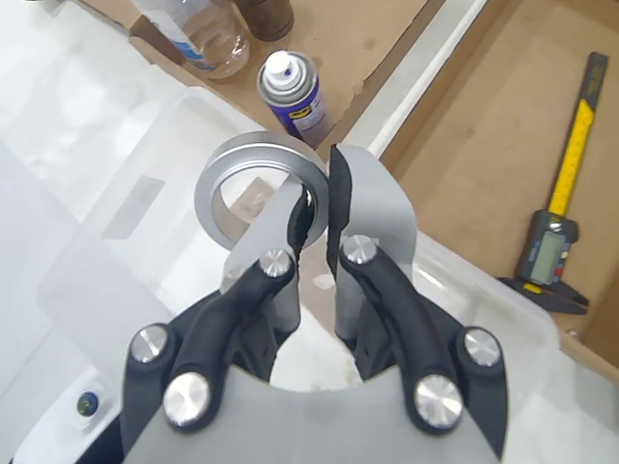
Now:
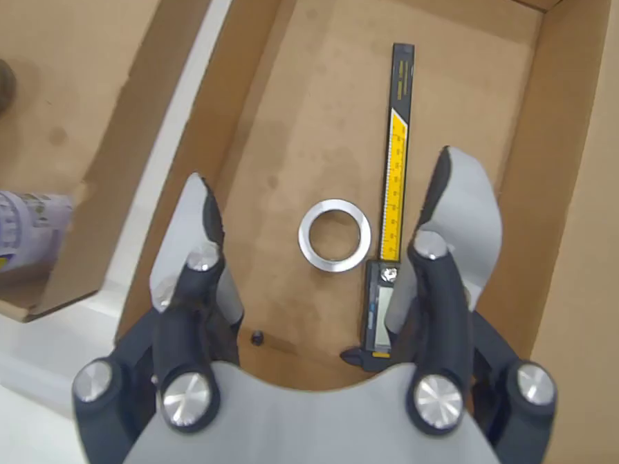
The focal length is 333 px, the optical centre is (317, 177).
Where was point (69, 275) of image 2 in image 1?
[328, 143]
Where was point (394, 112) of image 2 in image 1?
[584, 102]
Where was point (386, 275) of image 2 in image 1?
[552, 226]
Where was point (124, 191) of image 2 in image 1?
[364, 106]
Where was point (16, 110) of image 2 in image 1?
[290, 39]
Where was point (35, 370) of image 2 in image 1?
[249, 220]
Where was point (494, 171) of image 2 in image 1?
out of view
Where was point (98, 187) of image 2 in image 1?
[367, 90]
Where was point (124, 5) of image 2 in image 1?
out of view
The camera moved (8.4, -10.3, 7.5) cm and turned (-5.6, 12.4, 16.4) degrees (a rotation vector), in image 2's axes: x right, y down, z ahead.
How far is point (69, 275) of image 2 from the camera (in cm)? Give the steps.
In image 1: (328, 143)
Lens distortion: too large to triangulate
Estimated depth ≈ 18.6 cm
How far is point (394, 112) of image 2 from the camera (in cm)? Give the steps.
In image 1: (584, 102)
Lens distortion: too large to triangulate
Estimated depth ≈ 24.1 cm
